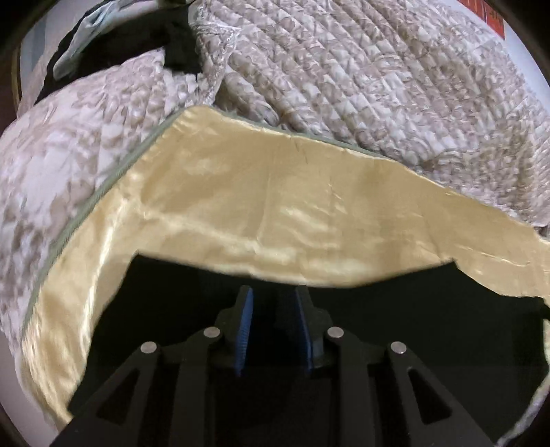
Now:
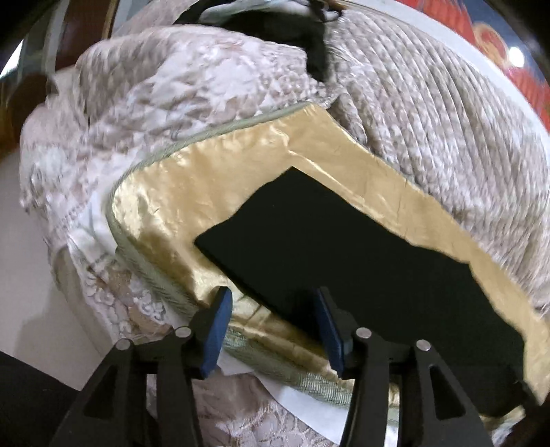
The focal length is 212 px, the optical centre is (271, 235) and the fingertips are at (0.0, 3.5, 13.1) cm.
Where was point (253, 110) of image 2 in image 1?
[90, 186]
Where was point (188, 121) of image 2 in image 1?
[35, 253]
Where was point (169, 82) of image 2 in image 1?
[2, 231]
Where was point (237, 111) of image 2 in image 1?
[68, 208]
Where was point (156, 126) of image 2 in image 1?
[20, 272]
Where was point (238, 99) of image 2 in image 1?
[60, 196]
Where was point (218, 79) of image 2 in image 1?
[30, 195]
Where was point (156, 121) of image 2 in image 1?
[18, 264]
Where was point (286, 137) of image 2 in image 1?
[135, 198]
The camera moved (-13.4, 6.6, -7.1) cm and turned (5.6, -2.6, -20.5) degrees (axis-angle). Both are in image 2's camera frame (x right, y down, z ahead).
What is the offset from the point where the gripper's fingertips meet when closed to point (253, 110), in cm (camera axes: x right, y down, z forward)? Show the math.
Match in image 1: (90, 186)
Lens distortion: too large to triangulate
Depth by eye ~ 24.1 cm
Right of the camera ~ -2.3 cm
Down from the camera ~ -16.4 cm
From the fingertips = (right, down, depth) - fingertips = (-2.3, -16.4, 24.1) - (0.0, 3.5, 13.1) = (-2.3, -19.9, 11.0) cm
Between the fingers? no
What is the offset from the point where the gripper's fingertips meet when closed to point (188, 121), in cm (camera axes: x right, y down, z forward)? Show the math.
Match in image 1: (35, 253)
Lens distortion: too large to triangulate
Depth by eye ~ 18.8 cm
Right of the camera ~ -8.8 cm
Down from the camera ~ -12.1 cm
From the fingertips = (right, down, depth) - fingertips = (-8.8, -12.1, 18.8) - (0.0, 3.5, 13.1) = (-8.8, -15.6, 5.7) cm
Between the fingers? no
